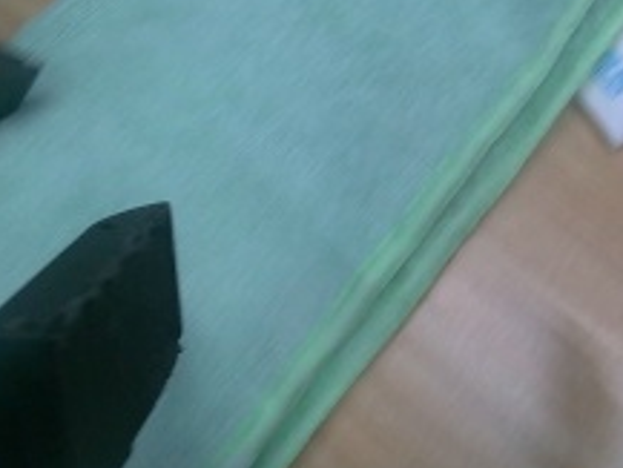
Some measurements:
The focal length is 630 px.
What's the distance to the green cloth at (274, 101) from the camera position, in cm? 14.6
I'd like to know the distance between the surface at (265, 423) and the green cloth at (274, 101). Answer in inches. 2.8
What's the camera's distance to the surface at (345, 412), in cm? 12.5
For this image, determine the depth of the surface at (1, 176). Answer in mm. 147
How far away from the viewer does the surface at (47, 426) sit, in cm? 6.7
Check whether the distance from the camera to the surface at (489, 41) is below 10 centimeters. No.
